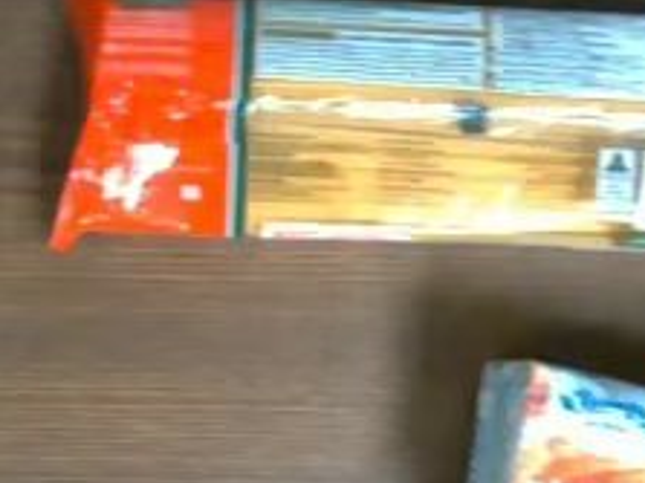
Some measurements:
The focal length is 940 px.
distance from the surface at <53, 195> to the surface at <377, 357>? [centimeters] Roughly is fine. ~13 cm
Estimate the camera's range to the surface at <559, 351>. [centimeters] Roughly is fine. ~35 cm
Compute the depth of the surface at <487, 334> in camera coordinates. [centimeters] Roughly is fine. ~35 cm
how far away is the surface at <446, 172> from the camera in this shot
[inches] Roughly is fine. ~13 in
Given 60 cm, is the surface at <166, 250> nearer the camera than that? Yes
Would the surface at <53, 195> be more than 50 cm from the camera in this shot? No
